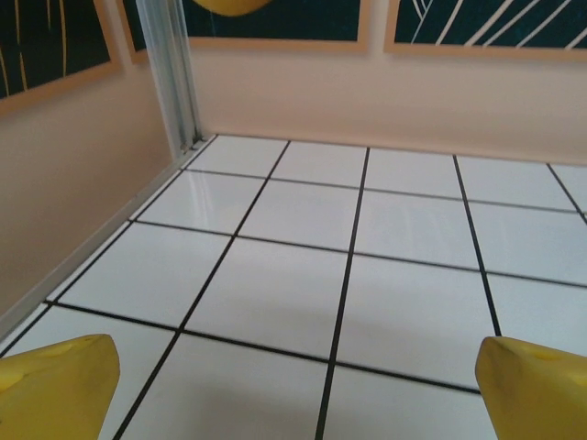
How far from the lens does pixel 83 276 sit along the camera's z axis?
0.276 meters

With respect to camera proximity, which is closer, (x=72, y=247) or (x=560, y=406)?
(x=560, y=406)

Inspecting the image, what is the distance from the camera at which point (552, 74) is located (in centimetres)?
38.9

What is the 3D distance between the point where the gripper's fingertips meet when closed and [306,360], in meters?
0.131

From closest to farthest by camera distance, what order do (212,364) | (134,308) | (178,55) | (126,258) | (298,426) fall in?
1. (298,426)
2. (212,364)
3. (134,308)
4. (126,258)
5. (178,55)

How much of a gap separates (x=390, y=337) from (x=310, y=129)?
13.32 inches

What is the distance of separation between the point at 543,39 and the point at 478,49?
6.1cm

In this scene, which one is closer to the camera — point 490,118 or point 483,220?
point 483,220

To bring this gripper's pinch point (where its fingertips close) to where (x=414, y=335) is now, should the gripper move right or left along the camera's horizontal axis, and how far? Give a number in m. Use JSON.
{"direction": "right", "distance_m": 0.076}

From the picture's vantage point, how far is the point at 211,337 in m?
0.229

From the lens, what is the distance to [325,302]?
0.251 m

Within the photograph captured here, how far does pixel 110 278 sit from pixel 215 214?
0.105 metres

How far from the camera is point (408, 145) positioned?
47.3 centimetres

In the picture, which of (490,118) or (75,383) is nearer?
(75,383)

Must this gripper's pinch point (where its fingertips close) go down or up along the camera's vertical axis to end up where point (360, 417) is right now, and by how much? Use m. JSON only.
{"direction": "down", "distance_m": 0.068}

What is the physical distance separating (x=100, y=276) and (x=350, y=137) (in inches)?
13.67

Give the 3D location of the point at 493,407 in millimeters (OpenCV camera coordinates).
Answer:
(49, 45, 88)

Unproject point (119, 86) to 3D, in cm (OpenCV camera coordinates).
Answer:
(-19.3, -15.2, 40.4)

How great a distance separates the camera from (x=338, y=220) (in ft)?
1.074

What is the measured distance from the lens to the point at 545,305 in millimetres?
244

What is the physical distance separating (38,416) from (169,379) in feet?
0.498

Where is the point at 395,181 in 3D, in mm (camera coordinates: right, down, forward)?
(109, -43, 381)

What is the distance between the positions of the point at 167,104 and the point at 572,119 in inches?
19.37

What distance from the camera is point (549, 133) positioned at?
0.417 m

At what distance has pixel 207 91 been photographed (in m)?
0.499

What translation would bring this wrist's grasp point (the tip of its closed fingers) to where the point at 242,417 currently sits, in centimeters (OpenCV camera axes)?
(-2.7, 6.8, 9.5)

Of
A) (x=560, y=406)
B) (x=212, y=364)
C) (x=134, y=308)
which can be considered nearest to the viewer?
(x=560, y=406)
